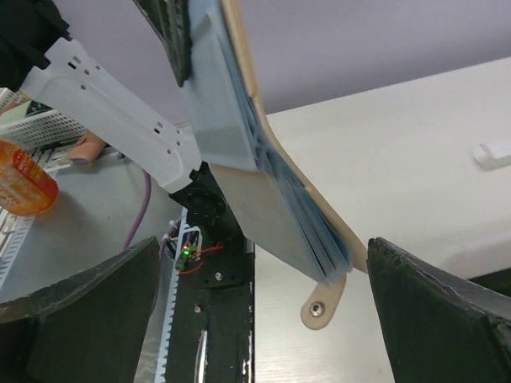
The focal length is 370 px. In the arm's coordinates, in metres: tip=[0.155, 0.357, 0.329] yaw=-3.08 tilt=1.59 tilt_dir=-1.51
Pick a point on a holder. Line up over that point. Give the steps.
Holder: pixel (273, 168)
Going straight down, the gripper lands: below the picture
Error right in the picture ~ 0.010 m
Error up in the picture ~ 0.021 m
Picture right, in the arm's axes = (cos(yaw), sin(yaw)) = (cos(-3.08), sin(-3.08)) = (-0.998, -0.062)
Picture up, in the arm's axes = (-sin(yaw), cos(yaw)) = (0.062, -0.998)
Move = error right * picture right + error up * picture up = 0.010 * (-0.998, -0.062) + 0.021 * (0.062, -0.998) = (-0.009, -0.022) m
New position = tip + move = (0.155, 0.357) + (-0.009, -0.022) = (0.146, 0.335) m
Length of the move = sqrt((-0.009)**2 + (-0.022)**2) = 0.024 m
Lined up before moving (within 0.02 m)? 0.024 >= 0.02, so no
